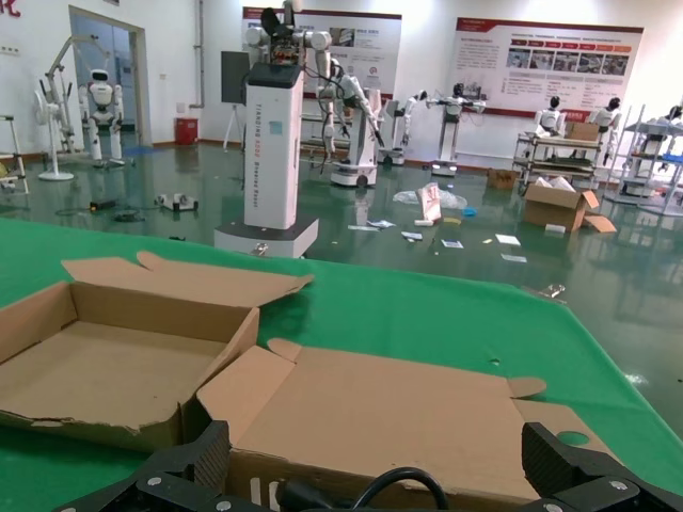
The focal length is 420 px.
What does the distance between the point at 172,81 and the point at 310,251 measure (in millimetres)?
4906

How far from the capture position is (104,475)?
0.318 meters

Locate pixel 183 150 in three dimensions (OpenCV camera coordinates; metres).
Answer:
(-2.737, -1.832, 7.090)

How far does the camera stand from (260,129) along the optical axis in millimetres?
2492

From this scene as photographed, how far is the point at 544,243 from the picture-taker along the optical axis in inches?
153.81

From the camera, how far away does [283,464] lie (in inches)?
11.01

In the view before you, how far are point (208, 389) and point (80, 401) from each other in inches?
6.12

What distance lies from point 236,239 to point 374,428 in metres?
2.257

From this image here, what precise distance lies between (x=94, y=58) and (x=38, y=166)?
1662mm

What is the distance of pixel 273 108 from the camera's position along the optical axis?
8.031ft

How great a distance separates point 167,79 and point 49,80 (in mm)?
1762

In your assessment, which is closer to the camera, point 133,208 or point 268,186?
point 268,186

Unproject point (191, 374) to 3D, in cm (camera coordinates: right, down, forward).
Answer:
(-16.1, 12.4, 44.2)

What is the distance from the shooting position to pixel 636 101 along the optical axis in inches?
232.83

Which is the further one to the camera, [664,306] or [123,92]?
[123,92]

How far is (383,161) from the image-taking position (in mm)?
7018

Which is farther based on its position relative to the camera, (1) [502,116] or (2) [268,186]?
(1) [502,116]

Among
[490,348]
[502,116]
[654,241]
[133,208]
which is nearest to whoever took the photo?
[490,348]

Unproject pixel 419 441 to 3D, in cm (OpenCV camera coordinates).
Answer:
(6.0, 14.4, 32.8)

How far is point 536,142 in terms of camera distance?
5.892m

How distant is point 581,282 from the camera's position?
10.102 feet

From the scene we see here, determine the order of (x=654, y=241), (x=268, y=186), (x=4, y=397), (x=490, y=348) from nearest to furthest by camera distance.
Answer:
(x=4, y=397) → (x=490, y=348) → (x=268, y=186) → (x=654, y=241)

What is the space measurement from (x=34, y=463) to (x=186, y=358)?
0.166m
